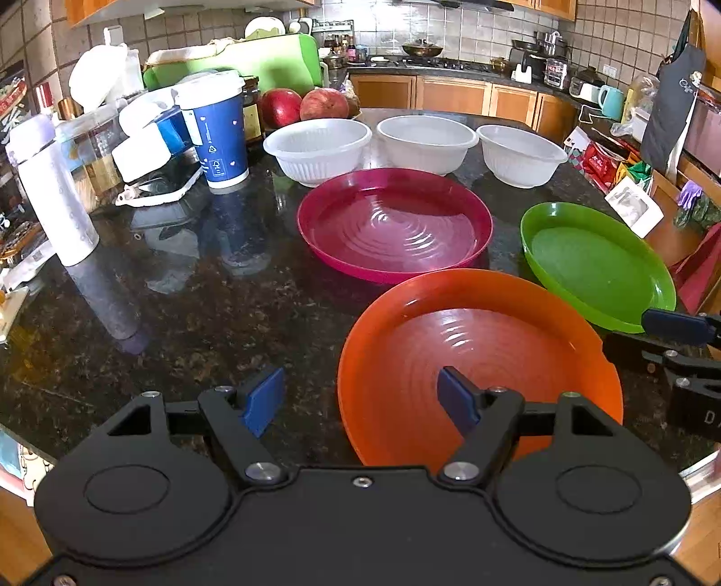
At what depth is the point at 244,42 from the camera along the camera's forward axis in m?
0.509

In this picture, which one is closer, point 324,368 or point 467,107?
point 324,368

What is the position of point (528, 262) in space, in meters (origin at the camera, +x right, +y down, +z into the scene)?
(0.147, -0.028, 0.275)

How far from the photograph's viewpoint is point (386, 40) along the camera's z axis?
2.360 m

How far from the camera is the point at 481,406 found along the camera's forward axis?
3.75 inches

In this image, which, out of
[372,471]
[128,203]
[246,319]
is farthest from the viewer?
[128,203]

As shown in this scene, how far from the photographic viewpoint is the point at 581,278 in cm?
27.3

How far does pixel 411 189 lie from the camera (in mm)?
374

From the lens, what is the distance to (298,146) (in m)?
0.410

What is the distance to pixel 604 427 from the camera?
6.8cm

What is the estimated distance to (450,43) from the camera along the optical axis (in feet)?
7.647

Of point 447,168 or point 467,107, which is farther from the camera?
point 467,107

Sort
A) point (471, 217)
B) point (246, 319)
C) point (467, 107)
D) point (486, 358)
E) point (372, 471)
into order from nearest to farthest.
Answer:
point (372, 471) → point (486, 358) → point (246, 319) → point (471, 217) → point (467, 107)

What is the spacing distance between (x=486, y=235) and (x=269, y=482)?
28.3 centimetres

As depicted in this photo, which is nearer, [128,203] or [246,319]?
[246,319]

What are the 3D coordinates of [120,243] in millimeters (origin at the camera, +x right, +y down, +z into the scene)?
(-300, -62, 331)

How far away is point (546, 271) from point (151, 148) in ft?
1.547

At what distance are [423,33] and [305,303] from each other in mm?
3126

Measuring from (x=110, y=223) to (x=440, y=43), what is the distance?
3101 mm

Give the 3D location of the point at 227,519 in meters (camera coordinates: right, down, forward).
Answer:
(-0.023, 0.039, 0.045)

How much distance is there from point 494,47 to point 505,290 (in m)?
3.241

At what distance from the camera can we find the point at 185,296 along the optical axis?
267mm

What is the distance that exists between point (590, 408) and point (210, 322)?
0.253 m
